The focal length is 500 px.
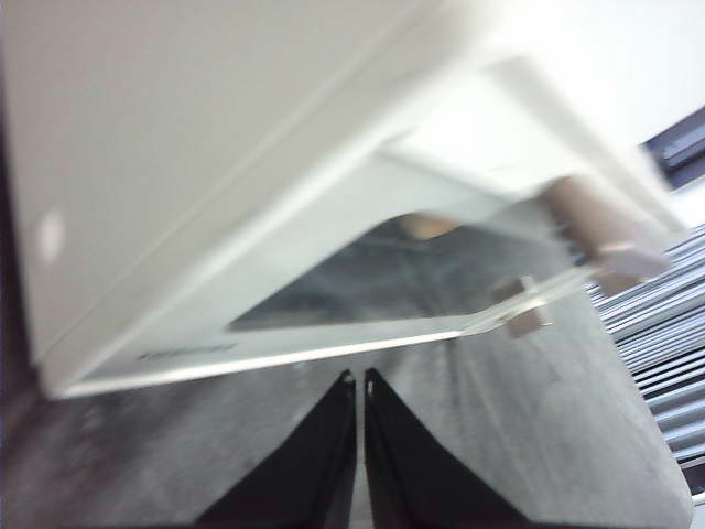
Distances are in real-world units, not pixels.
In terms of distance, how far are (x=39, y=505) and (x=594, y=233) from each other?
8.23 inches

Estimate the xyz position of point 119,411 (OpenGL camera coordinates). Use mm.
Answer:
(-103, -63, -215)

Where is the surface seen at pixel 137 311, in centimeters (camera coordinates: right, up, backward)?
(-6.2, -1.3, -14.0)

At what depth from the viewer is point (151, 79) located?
137mm

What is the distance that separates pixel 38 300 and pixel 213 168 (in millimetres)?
104

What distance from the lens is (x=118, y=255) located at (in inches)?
5.65

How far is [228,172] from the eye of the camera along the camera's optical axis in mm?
114

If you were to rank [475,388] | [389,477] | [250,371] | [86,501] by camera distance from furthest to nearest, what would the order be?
[475,388], [250,371], [86,501], [389,477]

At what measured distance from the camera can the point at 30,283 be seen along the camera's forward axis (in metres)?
0.182

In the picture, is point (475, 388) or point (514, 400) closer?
point (475, 388)

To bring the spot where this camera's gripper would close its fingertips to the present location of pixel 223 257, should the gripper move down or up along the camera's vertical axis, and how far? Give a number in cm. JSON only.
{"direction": "up", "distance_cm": 2.9}

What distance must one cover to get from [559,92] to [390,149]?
0.123ft

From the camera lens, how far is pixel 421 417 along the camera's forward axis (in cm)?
37.5

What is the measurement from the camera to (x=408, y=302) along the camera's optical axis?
0.252 m

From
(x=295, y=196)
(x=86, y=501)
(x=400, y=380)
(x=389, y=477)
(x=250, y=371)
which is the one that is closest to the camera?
(x=389, y=477)

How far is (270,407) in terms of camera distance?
0.904 feet

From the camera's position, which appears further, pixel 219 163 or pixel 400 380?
pixel 400 380

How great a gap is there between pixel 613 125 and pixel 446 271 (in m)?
0.099

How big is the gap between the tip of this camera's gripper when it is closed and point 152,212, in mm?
69

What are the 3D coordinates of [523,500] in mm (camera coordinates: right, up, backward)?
(137, -199, -424)

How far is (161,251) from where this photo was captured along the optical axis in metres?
0.130

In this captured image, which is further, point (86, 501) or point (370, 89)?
point (86, 501)

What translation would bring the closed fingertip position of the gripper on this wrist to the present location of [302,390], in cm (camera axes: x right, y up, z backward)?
(-3.5, -4.8, -16.6)

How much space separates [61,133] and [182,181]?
0.079m

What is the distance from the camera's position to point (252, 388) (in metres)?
0.272

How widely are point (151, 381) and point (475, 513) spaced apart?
0.545ft

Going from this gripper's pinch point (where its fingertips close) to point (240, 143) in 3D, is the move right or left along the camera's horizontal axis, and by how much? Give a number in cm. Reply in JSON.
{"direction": "left", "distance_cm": 2.7}
